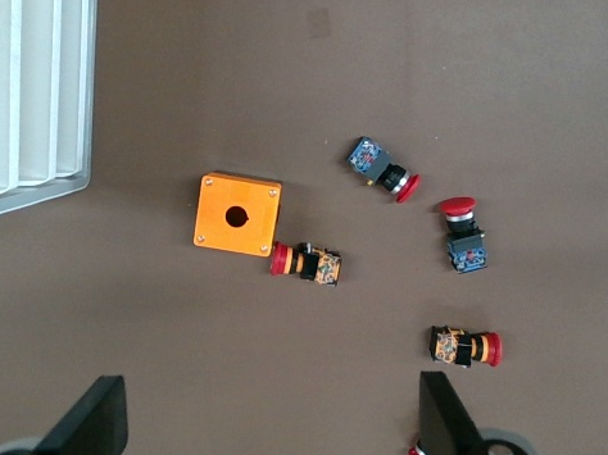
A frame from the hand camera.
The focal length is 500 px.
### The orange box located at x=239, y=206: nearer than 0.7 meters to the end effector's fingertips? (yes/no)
Yes.

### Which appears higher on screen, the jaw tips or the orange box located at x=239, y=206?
The orange box located at x=239, y=206.

